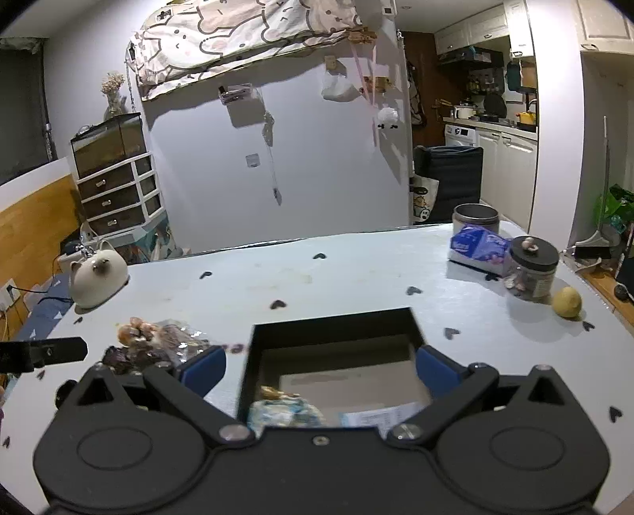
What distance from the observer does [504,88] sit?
2055 mm

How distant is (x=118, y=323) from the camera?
49.7cm

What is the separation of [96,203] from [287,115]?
0.91 m

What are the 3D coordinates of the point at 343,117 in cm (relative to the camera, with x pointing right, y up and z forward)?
(8.4, 64.4, 107.9)

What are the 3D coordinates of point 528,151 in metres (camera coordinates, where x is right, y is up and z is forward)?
(1.418, 0.858, 1.541)

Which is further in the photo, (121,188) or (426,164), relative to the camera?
(426,164)

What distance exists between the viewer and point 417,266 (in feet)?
1.81

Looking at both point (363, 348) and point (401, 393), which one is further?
point (363, 348)

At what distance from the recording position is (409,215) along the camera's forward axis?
133.0cm

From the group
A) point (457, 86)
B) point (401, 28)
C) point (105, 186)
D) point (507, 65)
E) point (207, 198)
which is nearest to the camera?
point (105, 186)

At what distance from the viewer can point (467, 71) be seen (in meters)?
2.48

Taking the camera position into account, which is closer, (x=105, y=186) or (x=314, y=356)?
(x=314, y=356)

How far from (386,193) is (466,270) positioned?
82.3 cm

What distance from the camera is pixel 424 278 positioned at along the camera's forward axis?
20.31 inches

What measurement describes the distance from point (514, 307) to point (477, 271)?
0.12 metres

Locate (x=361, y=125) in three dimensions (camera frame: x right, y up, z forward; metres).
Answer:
(0.158, 0.616, 1.097)

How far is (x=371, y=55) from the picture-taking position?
0.92m

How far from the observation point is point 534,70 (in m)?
1.23

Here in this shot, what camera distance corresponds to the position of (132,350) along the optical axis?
37.3cm

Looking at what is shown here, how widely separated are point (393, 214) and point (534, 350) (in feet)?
3.47

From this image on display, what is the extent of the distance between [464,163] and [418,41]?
2.41 meters

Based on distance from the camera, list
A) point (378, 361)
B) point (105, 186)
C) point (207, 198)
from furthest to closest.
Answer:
point (207, 198)
point (105, 186)
point (378, 361)

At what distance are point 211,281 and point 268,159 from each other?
76.3 centimetres
